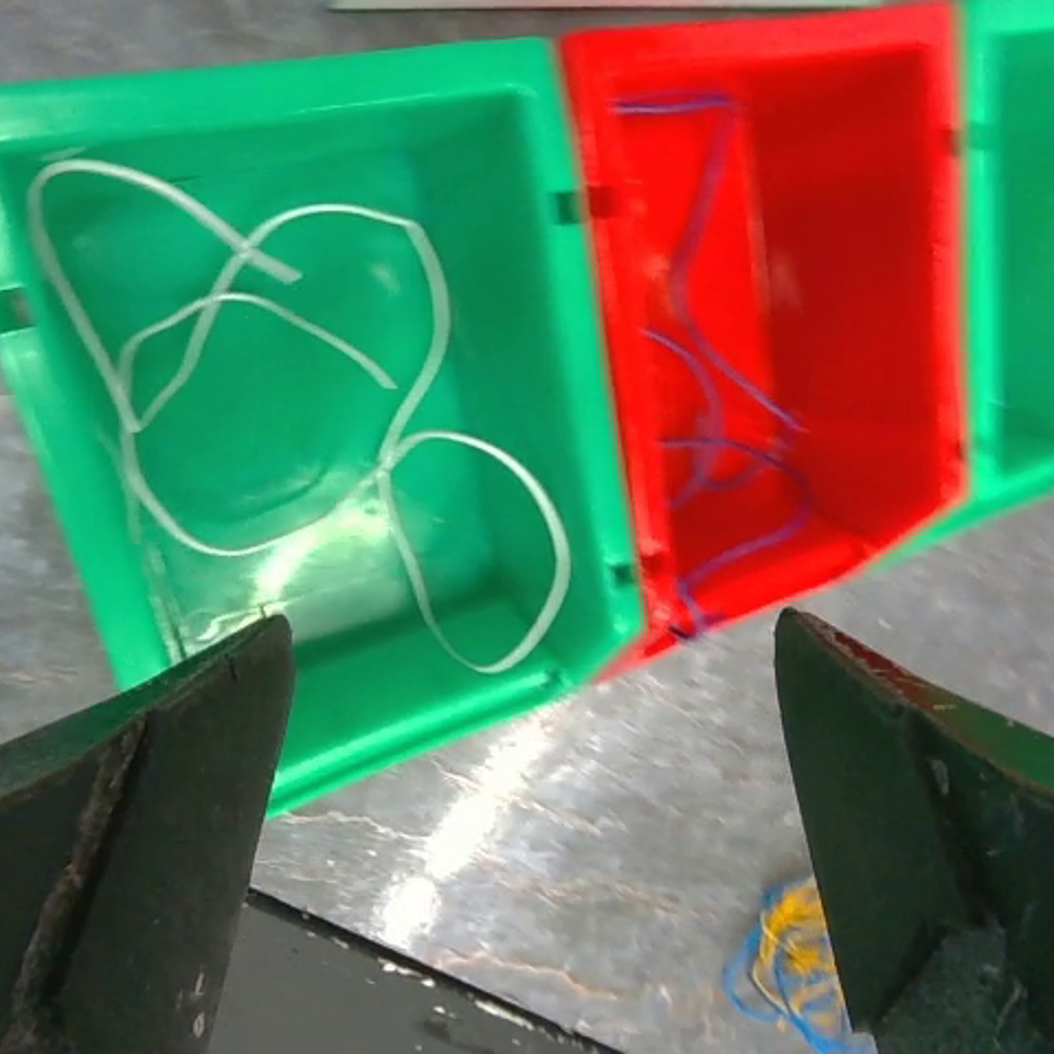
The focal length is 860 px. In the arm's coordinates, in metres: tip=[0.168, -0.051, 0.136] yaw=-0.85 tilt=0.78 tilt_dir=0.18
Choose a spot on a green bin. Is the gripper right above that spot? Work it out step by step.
Green bin: pixel (258, 460)
Spot straight below the gripper: (345, 513)
Gap right in the picture ≈ -0.024 m
Gap up in the picture ≈ 0.018 m
Picture right, in the arm's axes = (cos(yaw), sin(yaw)) = (cos(-0.85), sin(-0.85)) = (0.660, -0.751)
Picture up, in the arm's axes = (-sin(yaw), cos(yaw)) = (0.751, 0.660)
Move = gap right * picture right + gap up * picture up = -0.024 * (0.660, -0.751) + 0.018 * (0.751, 0.660) = (-0.002, 0.030) m
New position = tip + move = (0.168, -0.051) + (-0.002, 0.030) = (0.166, -0.021) m
Distance to move = sqrt((-0.002)^2 + 0.030^2) = 0.030 m
Lined up (within 0.02 m)? 0.030 >= 0.02, so no
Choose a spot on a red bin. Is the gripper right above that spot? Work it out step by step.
Red bin: pixel (771, 159)
Spot straight below the gripper: (345, 513)
Gap right in the picture ≈ 0.143 m
Gap up in the picture ≈ 0.108 m
Picture right, in the arm's axes = (cos(yaw), sin(yaw)) = (cos(-0.85), sin(-0.85)) = (0.660, -0.751)
Picture up, in the arm's axes = (-sin(yaw), cos(yaw)) = (0.751, 0.660)
Move = gap right * picture right + gap up * picture up = 0.143 * (0.660, -0.751) + 0.108 * (0.751, 0.660) = (0.175, -0.036) m
New position = tip + move = (0.168, -0.051) + (0.175, -0.036) = (0.343, -0.087) m
Distance to move = sqrt(0.175^2 + (-0.036)^2) = 0.179 m
Lined up (within 0.02 m)? 0.179 >= 0.02, so no
